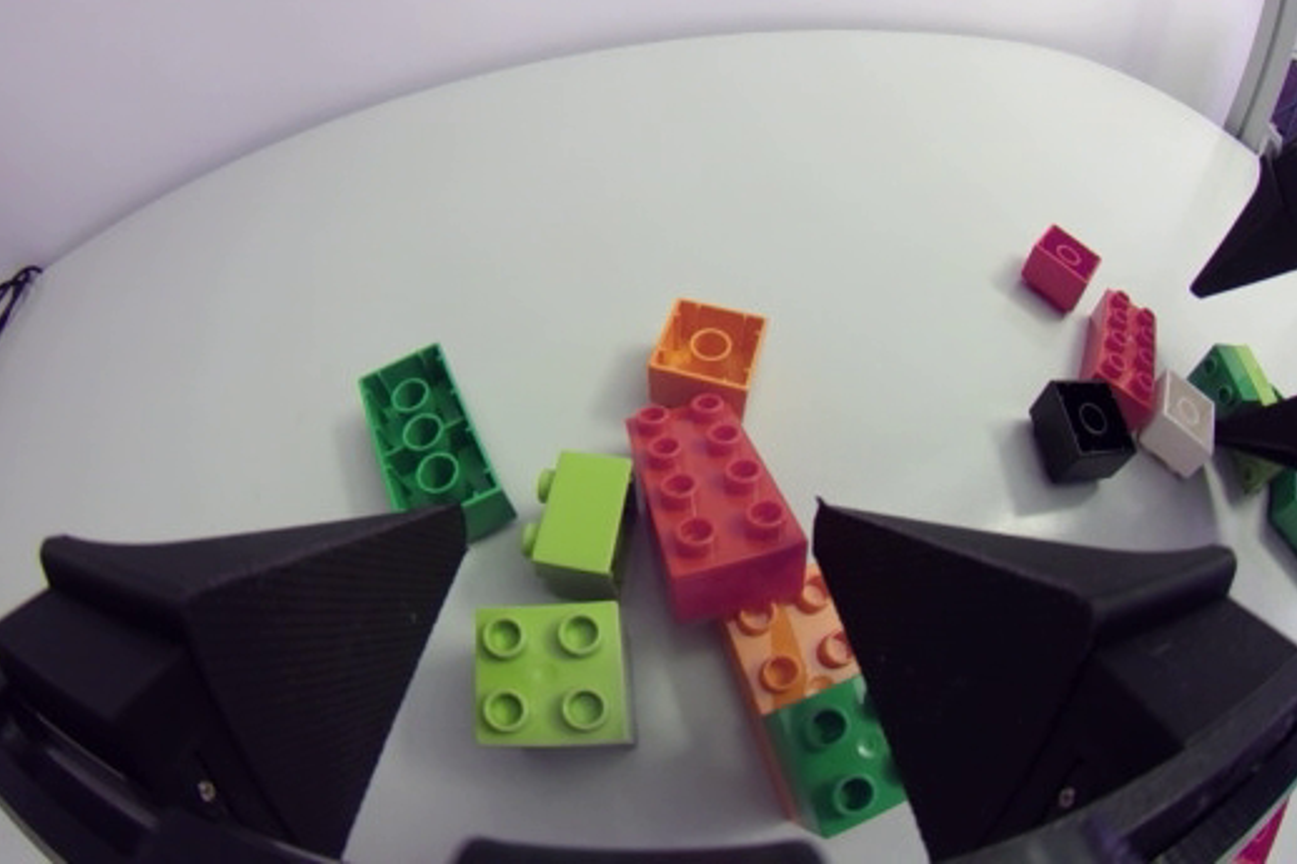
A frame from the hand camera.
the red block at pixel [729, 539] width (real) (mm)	31
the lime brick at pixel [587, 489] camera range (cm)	14.0
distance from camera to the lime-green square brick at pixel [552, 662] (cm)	10.5
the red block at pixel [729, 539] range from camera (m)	0.122
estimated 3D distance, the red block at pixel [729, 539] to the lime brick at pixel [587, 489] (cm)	3.8
